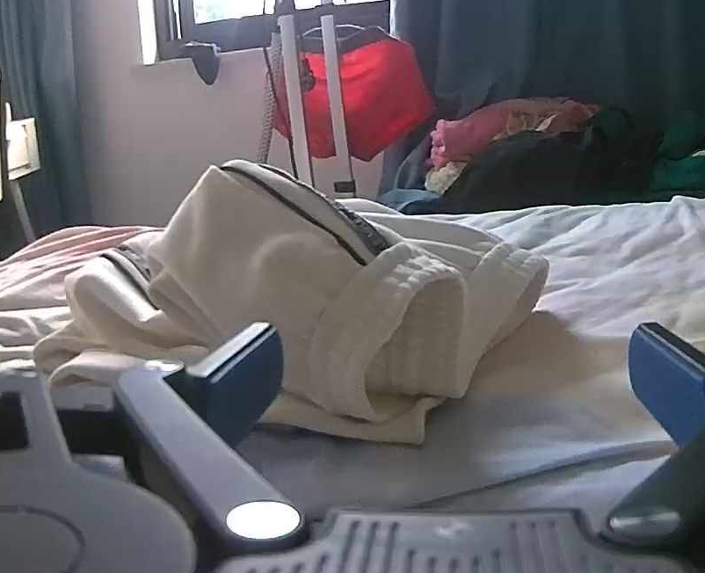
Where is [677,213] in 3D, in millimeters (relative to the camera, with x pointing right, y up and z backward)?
(371, 77, -683)

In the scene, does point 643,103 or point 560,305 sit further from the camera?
point 643,103

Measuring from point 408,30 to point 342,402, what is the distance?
4.607ft

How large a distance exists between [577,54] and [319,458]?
4.867 feet

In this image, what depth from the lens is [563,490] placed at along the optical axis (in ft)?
1.07

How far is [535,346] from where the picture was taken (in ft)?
1.61

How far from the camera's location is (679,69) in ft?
4.88

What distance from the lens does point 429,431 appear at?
0.40 m

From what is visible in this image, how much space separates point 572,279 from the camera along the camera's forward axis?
1.982ft

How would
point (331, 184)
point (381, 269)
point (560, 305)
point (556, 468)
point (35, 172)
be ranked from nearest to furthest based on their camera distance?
point (556, 468)
point (381, 269)
point (560, 305)
point (331, 184)
point (35, 172)

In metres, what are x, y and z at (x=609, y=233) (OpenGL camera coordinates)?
(0.283, 0.055, -0.682)

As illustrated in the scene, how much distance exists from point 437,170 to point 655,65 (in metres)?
0.66

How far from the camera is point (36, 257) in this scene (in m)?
0.79

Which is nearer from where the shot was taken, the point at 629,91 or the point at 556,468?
the point at 556,468

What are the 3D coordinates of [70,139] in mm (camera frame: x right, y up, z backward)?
(-910, 429, -1911)

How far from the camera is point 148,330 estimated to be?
53.5 cm

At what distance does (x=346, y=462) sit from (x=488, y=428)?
3.51 inches

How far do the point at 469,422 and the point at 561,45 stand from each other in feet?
4.67

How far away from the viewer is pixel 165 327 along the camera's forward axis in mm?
532

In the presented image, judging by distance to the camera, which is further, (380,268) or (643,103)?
(643,103)

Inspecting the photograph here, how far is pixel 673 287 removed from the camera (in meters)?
0.55

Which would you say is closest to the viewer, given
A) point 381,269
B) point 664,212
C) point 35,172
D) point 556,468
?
point 556,468

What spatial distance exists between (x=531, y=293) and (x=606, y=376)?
0.378ft
